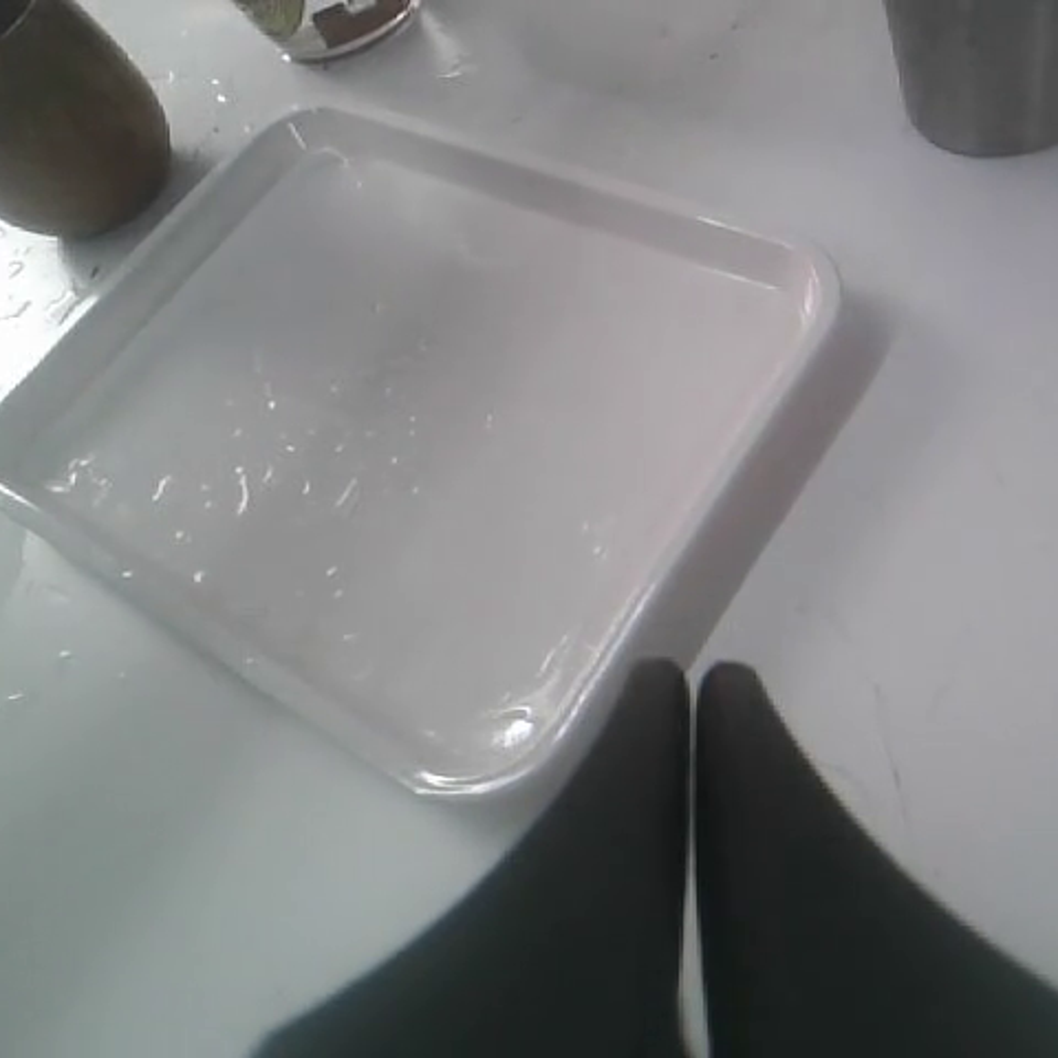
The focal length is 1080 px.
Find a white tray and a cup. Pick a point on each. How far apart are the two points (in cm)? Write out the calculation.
White tray: pixel (406, 424), depth ≈ 32.5 cm
Cup: pixel (999, 76), depth ≈ 29.7 cm
Gap in the image plane ≈ 19.2 cm
Depth gap = 32.5 - 29.7 = 2.8 cm
Distance = sqrt(gap in the image plane^2 + depth gap^2) = sqrt(19.2^2 + 2.8^2) = 19.4 cm
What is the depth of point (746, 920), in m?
0.07
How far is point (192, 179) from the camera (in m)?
0.42
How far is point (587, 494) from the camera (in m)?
0.29
